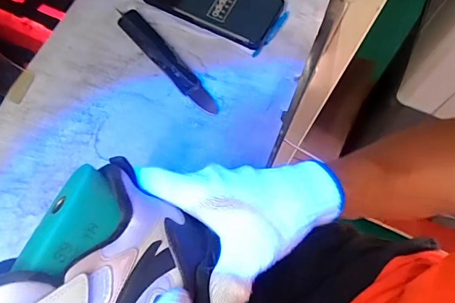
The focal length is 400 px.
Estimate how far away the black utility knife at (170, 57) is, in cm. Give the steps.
Edge pixels: (122, 13), (216, 113)
Actual size across the line of sight ≈ 16.1 cm
Size in the image = √((216 − 122)² + (113 − 13)²) = 137 px
Depth = focal length × actual size ÷ size in the image = 400 × 16.1 ÷ 137 = 47.0 cm
